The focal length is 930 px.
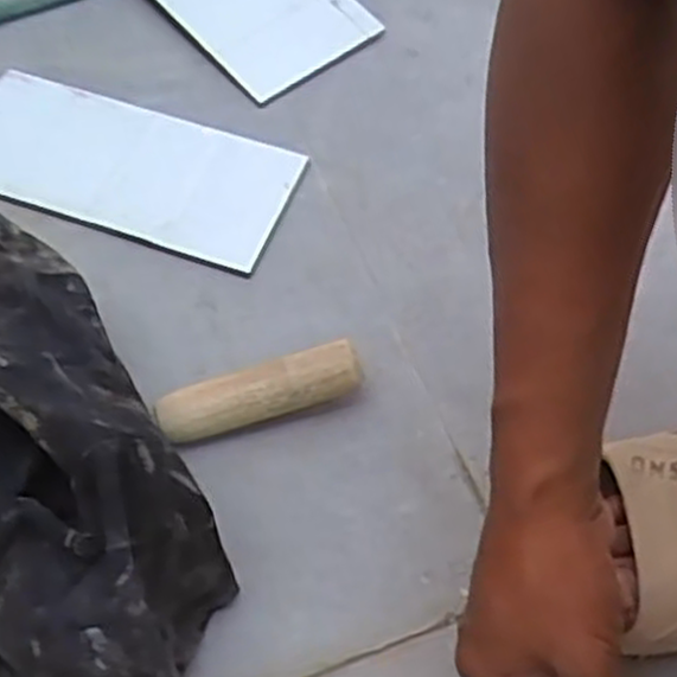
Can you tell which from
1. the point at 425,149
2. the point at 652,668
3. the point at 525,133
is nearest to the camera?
the point at 525,133

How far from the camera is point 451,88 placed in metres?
0.711

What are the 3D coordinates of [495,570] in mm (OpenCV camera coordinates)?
(66, 98, 398)

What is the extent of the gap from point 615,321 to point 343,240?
0.273 metres

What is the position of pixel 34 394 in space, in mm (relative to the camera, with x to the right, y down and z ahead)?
(-147, 27, 450)

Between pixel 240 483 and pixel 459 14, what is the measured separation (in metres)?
0.443

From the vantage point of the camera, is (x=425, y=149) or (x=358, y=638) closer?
(x=358, y=638)

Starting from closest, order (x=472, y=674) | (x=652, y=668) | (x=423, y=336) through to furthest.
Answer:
(x=472, y=674)
(x=652, y=668)
(x=423, y=336)

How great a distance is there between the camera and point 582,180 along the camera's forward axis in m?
0.354

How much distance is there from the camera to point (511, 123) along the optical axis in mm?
367

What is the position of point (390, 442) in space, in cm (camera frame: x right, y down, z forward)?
(3.2, 6.3, 56.5)

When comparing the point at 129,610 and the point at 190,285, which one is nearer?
the point at 129,610

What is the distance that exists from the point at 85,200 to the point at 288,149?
0.149 m

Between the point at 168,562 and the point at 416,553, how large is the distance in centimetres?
14.7

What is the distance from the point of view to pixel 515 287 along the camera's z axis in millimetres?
375

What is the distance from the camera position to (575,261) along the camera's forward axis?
36.2 cm

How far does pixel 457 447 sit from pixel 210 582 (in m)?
0.170

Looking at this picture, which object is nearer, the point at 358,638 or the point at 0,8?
the point at 358,638

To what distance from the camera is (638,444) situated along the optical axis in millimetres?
508

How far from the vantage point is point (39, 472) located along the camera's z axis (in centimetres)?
43.9

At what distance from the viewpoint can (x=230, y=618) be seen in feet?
1.644

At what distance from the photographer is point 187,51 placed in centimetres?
70.8

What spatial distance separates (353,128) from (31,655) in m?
0.425
